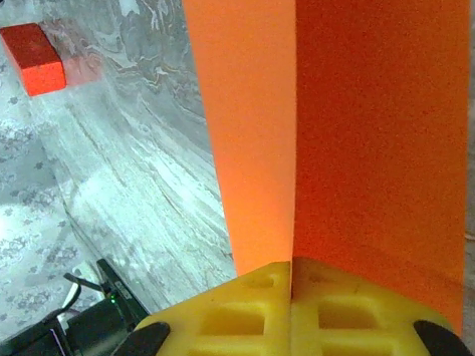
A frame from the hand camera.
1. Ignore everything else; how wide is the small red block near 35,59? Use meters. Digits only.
0.032
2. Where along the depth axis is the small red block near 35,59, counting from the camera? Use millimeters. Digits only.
310
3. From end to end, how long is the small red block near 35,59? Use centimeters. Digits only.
6.5
